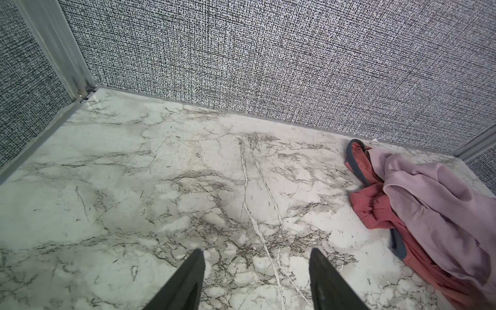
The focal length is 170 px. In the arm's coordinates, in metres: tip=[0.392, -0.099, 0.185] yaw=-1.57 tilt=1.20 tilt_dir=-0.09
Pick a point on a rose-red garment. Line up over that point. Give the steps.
Rose-red garment: at (371, 203)
Where the gripper would land: (221, 297)
Gap right in the image ~ 0.285 m
Gap up in the image ~ 0.146 m
Image right, in the arm's axes = (cos(yaw), sin(yaw)) = (cos(-1.57), sin(-1.57)) = (0.001, -1.000)
Image up, in the arm's axes = (-sin(yaw), cos(yaw)) = (1.000, 0.001)
Move = gap right * image right + gap up * image up = 0.285 * (0.001, -1.000) + 0.146 * (1.000, 0.001) = (0.146, -0.285) m
Target = tip + move = (0.392, -0.099) + (0.146, -0.285) = (0.538, -0.384) m
Length of the move = sqrt(0.146**2 + (-0.285)**2) = 0.320 m
Lined up already (within 0.02 m)? 0.320 >= 0.02, so no
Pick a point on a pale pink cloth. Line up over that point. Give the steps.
Pale pink cloth: at (447, 214)
Where the gripper would land: (221, 297)
Gap right in the image ~ 0.383 m
Gap up in the image ~ 0.110 m
Image right, in the arm's axes = (cos(yaw), sin(yaw)) = (cos(-1.57), sin(-1.57)) = (0.001, -1.000)
Image up, in the arm's axes = (-sin(yaw), cos(yaw)) = (1.000, 0.001)
Move = gap right * image right + gap up * image up = 0.383 * (0.001, -1.000) + 0.110 * (1.000, 0.001) = (0.110, -0.383) m
Target = tip + move = (0.392, -0.099) + (0.110, -0.383) = (0.502, -0.482) m
Length of the move = sqrt(0.110**2 + (-0.383)**2) = 0.398 m
Lined up already (within 0.02 m)? 0.398 >= 0.02, so no
